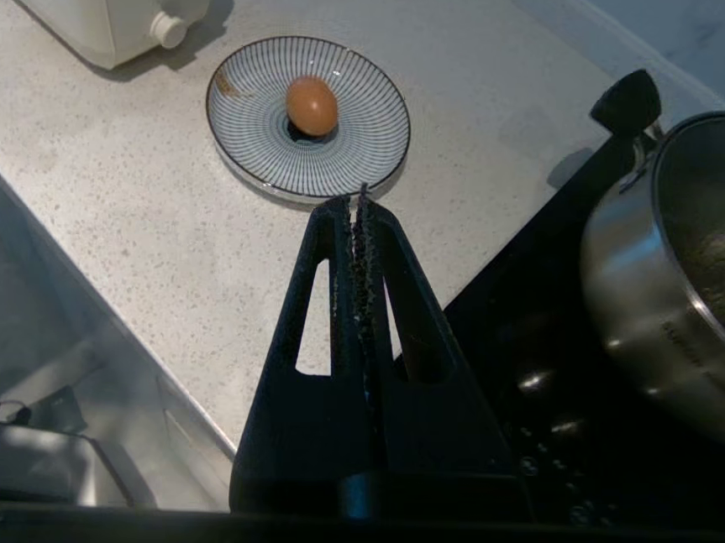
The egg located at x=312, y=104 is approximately 0.043 metres in width.
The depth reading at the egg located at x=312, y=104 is 0.457 metres.
